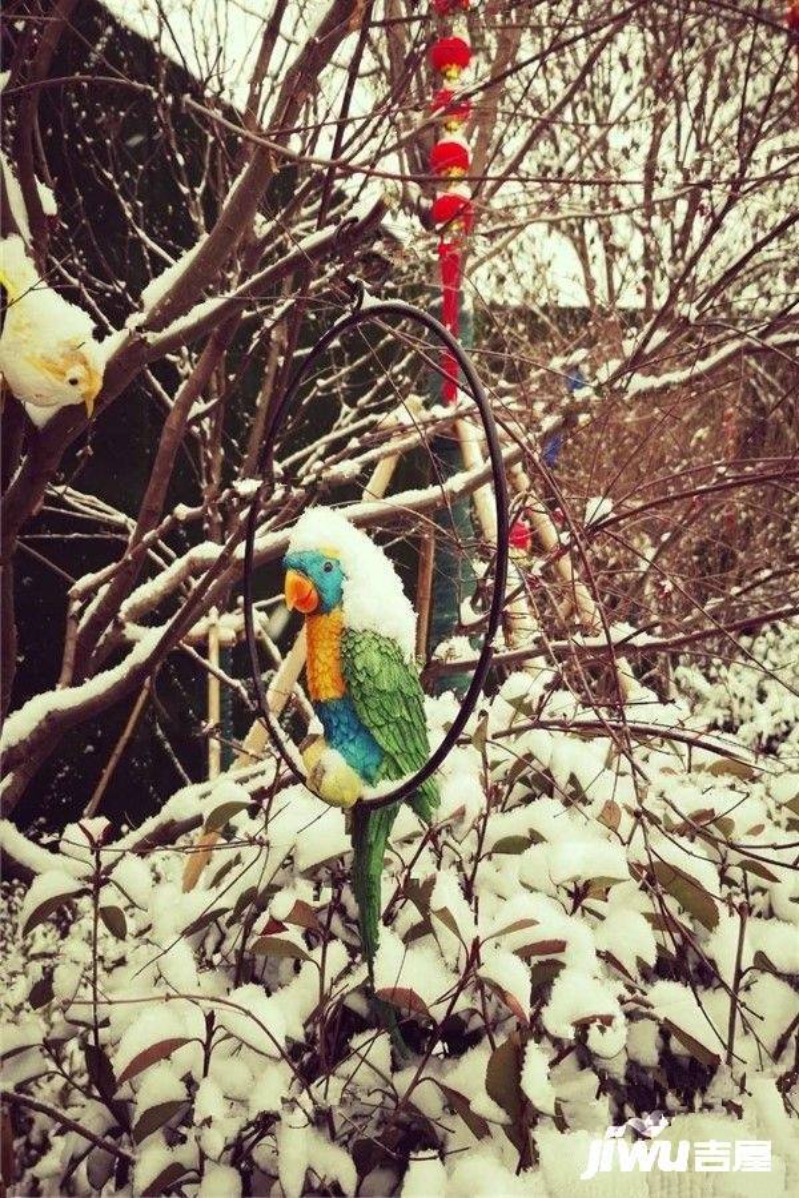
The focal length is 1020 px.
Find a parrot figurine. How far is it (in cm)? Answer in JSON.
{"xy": [360, 688], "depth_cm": 64.4}
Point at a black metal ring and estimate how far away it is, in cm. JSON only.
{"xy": [500, 507], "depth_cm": 55.7}
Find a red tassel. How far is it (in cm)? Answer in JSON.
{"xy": [450, 312], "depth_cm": 111.4}
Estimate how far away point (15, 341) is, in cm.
80.4
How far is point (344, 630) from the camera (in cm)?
64.7
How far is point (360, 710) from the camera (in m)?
0.646
